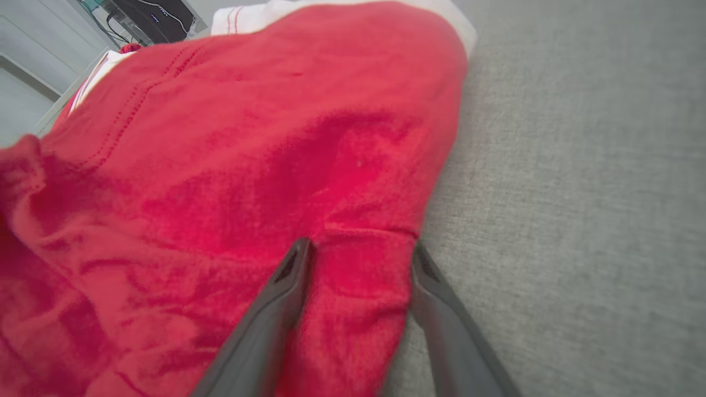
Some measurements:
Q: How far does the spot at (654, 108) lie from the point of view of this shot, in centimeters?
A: 7.8
